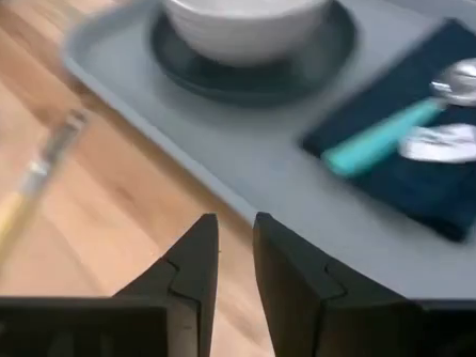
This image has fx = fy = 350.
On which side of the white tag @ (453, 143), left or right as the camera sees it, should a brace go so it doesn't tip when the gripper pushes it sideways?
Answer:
right
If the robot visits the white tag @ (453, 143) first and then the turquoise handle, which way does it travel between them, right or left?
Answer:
left
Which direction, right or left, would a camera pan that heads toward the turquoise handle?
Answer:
right
